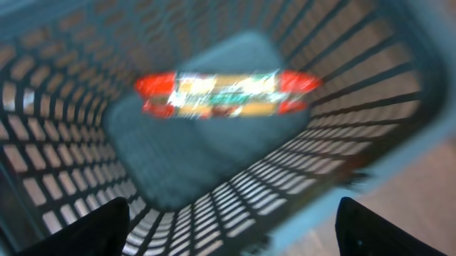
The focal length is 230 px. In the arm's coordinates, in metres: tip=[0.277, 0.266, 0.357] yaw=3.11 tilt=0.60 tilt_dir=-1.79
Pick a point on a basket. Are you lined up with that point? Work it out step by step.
Basket: pixel (216, 178)
Where the gripper would land if lowered vertically: (204, 170)
Error right in the picture ≈ 0.022 m
Error up in the picture ≈ -0.014 m
Picture right, in the arm's axes = (cos(yaw), sin(yaw)) = (cos(3.11), sin(3.11)) = (-1.000, 0.032)
Picture up, in the arm's axes = (-sin(yaw), cos(yaw)) = (-0.032, -1.000)
Move = error right × picture right + error up × picture up = 0.022 × (-1.000, 0.032) + (-0.014) × (-0.032, -1.000) = (-0.022, 0.015) m
Target = tip + move = (0.277, 0.266) + (-0.022, 0.015) = (0.255, 0.281) m
Length of the move = √((-0.022)² + 0.015²) = 0.027 m
Lined up (within 0.02 m)? 0.027 ≥ 0.02, so no
